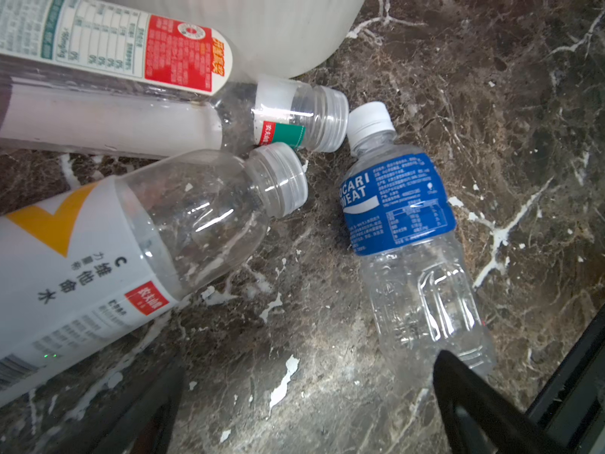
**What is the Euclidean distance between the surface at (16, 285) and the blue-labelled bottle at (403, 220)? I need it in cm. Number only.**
16.2

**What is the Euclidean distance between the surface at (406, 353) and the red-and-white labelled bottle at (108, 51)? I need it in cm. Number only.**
20.0

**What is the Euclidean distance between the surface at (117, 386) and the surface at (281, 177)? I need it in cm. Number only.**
14.4

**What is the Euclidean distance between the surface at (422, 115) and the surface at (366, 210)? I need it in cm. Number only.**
14.0

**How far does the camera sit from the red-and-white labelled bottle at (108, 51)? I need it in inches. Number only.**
4.3

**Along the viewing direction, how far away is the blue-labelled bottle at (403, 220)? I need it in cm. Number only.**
13.8

